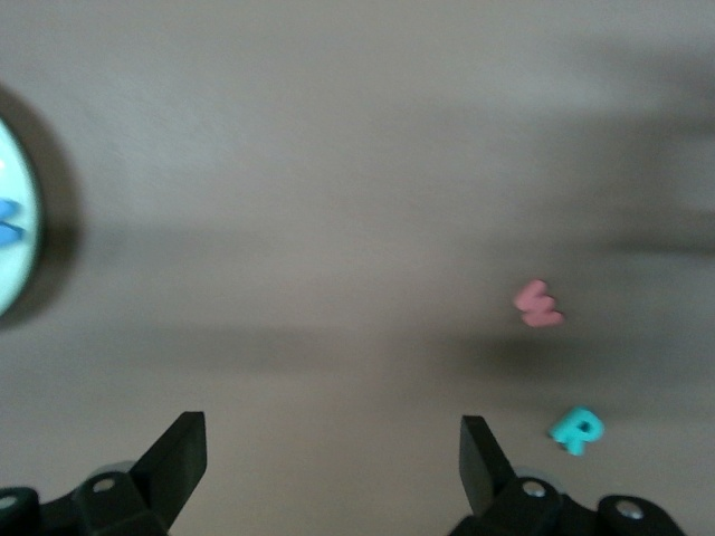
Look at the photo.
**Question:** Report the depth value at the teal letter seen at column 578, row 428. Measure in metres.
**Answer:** Looks like 0.333 m.

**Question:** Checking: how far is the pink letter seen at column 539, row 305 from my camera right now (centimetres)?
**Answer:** Roughly 32.0 cm.

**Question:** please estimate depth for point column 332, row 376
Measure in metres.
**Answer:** Approximately 0.335 m.

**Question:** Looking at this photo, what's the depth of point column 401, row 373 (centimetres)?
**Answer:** It's about 33.4 cm away.

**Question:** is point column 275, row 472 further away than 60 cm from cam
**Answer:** no

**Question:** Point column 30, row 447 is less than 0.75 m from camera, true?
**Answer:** yes

